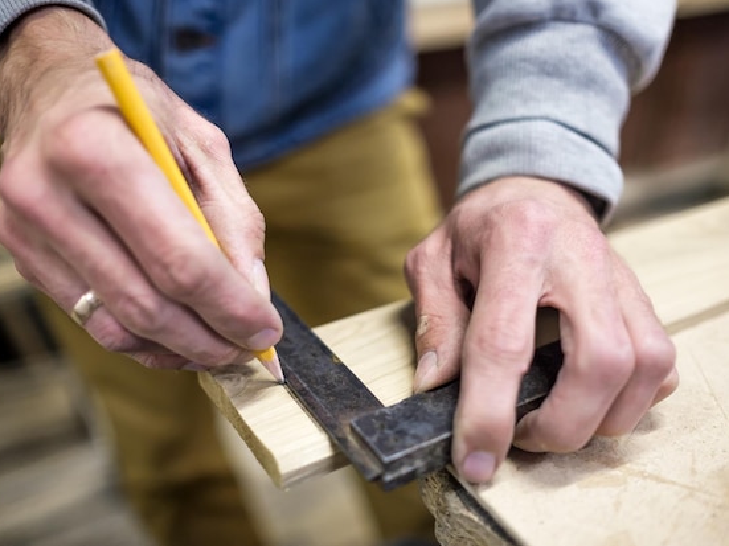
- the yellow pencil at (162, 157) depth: 34.2 cm.
